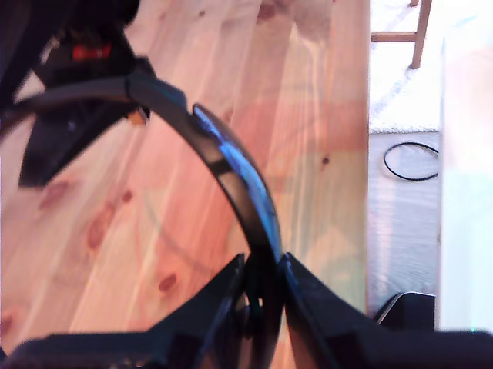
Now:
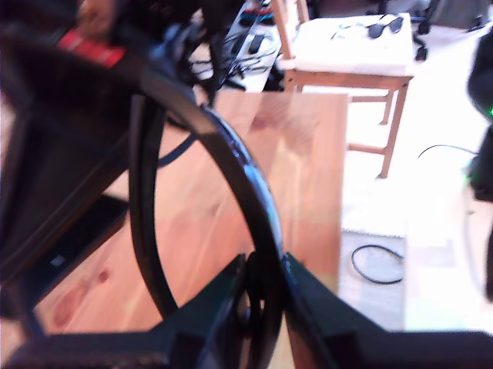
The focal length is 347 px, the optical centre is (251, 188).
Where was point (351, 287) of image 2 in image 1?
[384, 187]
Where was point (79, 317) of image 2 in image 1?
[111, 237]
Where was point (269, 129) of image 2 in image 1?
[279, 15]
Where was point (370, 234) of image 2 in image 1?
[402, 132]
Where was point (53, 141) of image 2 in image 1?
moved
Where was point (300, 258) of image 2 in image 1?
[325, 153]
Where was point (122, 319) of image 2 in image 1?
[152, 233]
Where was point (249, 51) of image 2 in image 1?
out of view
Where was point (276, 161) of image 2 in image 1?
[290, 52]
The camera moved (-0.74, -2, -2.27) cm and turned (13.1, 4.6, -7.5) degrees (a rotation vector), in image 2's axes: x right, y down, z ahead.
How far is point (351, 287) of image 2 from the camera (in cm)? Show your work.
Same point in image 1: (384, 187)
Lens distortion: small
With the camera's turn undone = (384, 187) rotated by (-13.1, -4.6, 7.5) degrees = (350, 282)
Shift in y = 282 − 287 = -5 px, too small to triangulate
Depth ≈ 129.6 cm
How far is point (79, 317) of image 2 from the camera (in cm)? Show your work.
Same point in image 1: (111, 237)
Lens distortion: small
With the camera's turn undone = (111, 237) rotated by (-13.1, -4.6, 7.5) degrees = (57, 303)
Shift in x = 57 − 79 = -22 px
Pixels from centre = 57 − 251 = -194 px
Depth = (focal length × move right − pixels from centre × move ahead) ÷ shift = (347 × (-0.74) − (-194) × (-2.27)) ÷ (-22) = (-256.78 − 440.38) ÷ (-22) = -697.16 ÷ (-22) = 31.7 cm
